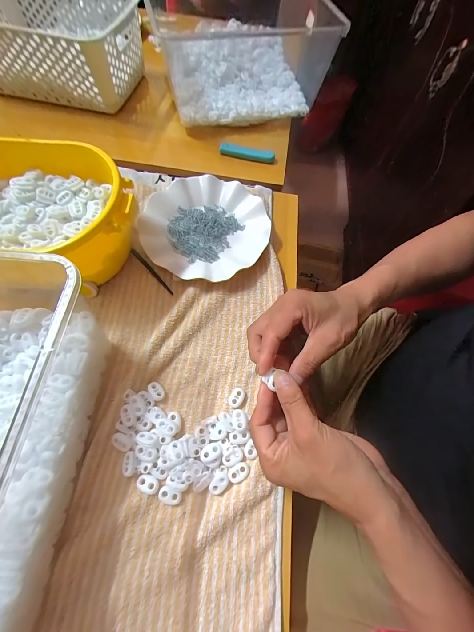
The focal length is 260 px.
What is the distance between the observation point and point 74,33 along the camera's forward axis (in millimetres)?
548

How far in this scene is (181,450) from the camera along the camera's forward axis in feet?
0.876

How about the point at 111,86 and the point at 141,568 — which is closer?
the point at 141,568

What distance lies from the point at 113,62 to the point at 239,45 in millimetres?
262

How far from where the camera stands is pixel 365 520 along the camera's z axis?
0.193m

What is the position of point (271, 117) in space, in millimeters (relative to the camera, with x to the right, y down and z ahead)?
(65, -381, 504)

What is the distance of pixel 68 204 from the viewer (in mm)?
323

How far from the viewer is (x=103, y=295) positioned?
0.347 meters

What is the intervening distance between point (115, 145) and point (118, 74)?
0.112 m

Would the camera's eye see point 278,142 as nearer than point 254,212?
No

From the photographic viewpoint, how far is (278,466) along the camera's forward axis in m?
0.226

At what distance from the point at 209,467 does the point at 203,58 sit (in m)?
0.719

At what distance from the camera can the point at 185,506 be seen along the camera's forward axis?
0.855ft

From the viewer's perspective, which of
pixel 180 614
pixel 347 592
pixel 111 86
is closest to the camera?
pixel 180 614

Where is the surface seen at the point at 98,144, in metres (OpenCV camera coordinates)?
(-0.264, -0.328, 0.504)

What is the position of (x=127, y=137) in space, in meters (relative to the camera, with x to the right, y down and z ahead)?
(-0.209, -0.341, 0.502)

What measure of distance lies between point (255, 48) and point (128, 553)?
2.792ft

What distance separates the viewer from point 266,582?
238 millimetres

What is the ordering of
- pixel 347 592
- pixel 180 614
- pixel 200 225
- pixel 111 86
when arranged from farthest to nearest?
pixel 111 86 → pixel 200 225 → pixel 347 592 → pixel 180 614

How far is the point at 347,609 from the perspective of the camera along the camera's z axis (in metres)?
0.263

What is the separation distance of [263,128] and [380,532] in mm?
622

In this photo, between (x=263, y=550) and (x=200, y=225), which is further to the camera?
(x=200, y=225)

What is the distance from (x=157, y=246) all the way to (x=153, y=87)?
0.448m
